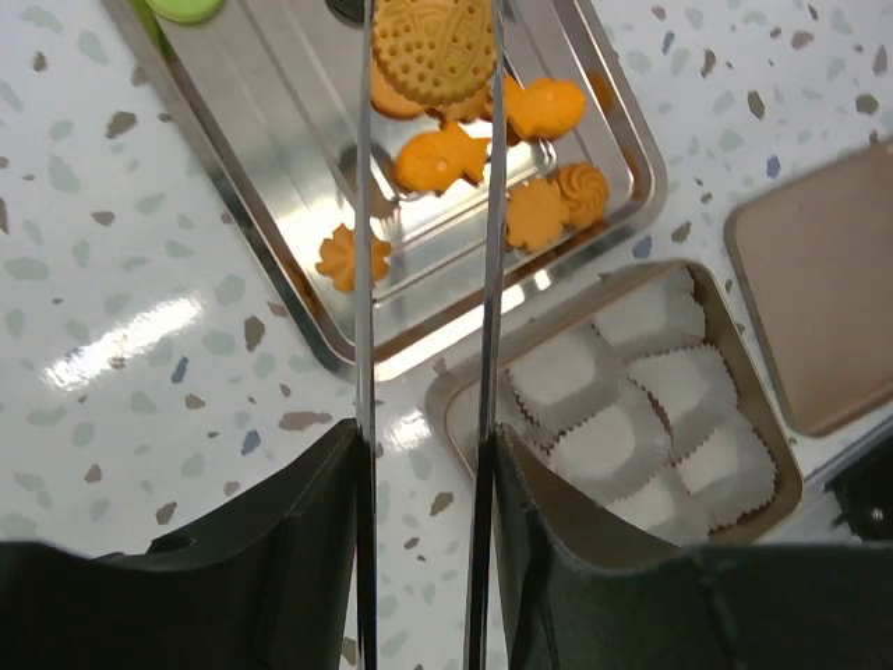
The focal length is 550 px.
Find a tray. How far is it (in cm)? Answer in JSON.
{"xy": [268, 124], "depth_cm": 31.3}
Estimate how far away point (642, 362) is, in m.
0.348
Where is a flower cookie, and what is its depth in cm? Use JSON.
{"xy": [537, 212], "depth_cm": 33.7}
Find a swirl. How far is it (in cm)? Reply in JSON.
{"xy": [581, 182], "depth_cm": 34.3}
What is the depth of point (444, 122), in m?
0.327
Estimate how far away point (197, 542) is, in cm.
7.0
